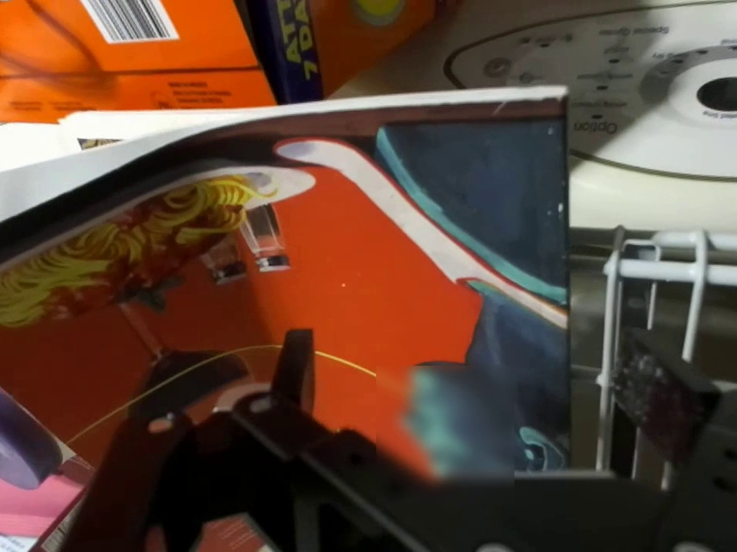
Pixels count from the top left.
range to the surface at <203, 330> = 21.6 cm
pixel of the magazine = <343, 252>
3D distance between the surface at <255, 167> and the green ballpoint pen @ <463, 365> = no green ballpoint pen in view
